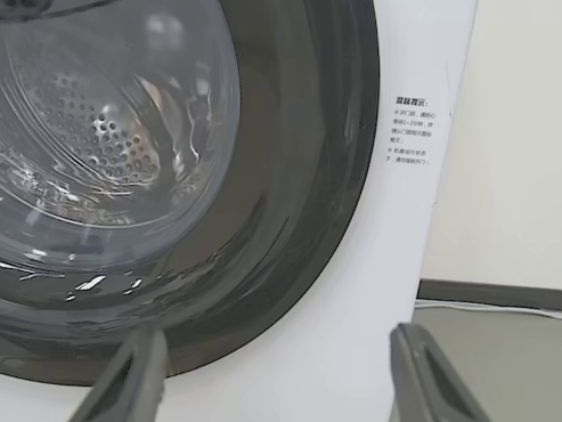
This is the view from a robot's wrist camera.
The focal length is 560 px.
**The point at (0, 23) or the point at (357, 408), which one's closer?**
point at (0, 23)

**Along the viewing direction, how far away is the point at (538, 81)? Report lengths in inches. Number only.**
32.2

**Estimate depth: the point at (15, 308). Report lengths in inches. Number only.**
18.4

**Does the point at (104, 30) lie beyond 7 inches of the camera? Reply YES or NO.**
YES

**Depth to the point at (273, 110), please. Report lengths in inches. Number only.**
14.9

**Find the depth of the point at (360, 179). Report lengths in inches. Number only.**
15.3

